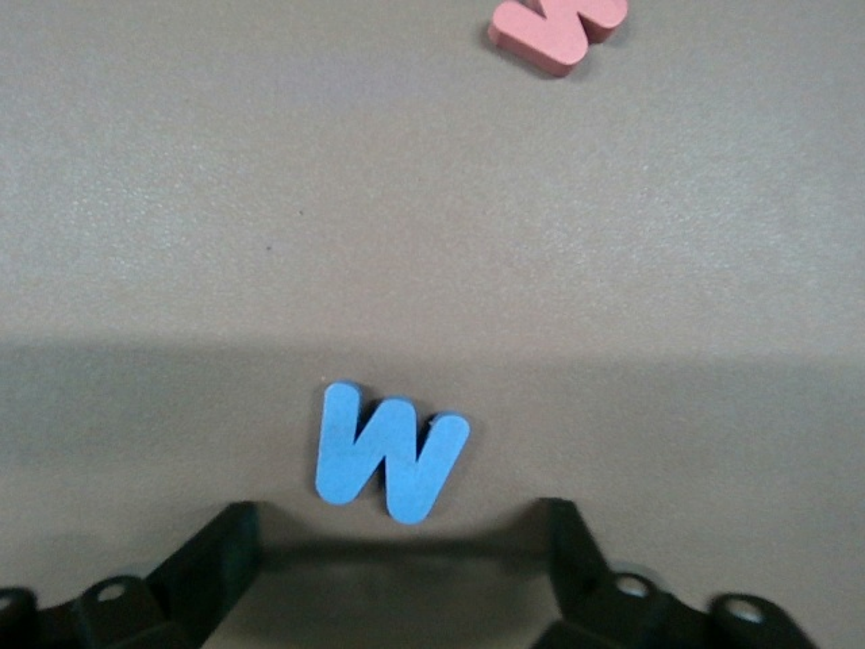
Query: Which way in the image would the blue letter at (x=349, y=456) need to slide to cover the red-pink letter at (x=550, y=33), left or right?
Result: right
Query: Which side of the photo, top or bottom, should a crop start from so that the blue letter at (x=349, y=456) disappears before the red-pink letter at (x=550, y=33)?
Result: bottom
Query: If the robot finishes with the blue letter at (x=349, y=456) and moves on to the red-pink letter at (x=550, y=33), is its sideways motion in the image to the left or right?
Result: right
